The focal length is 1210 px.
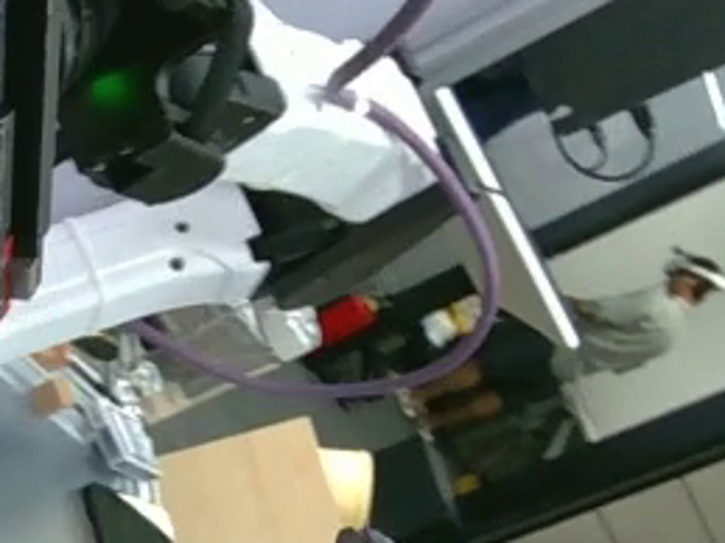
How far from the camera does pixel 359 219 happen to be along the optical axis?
58.8 cm

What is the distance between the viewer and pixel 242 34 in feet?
1.228

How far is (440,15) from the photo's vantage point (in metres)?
0.904

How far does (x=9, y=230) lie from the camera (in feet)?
0.867

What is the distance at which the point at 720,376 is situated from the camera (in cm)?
424.4

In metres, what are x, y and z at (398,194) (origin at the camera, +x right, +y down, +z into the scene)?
(0.013, -0.034, 0.582)

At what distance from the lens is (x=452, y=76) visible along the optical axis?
90.8 centimetres

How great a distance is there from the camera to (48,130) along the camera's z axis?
26.5cm

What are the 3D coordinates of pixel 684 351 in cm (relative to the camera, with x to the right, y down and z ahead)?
(102.1, 27.6, 429.0)

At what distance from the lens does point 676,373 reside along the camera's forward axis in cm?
427.4

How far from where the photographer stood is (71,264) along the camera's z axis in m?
0.573
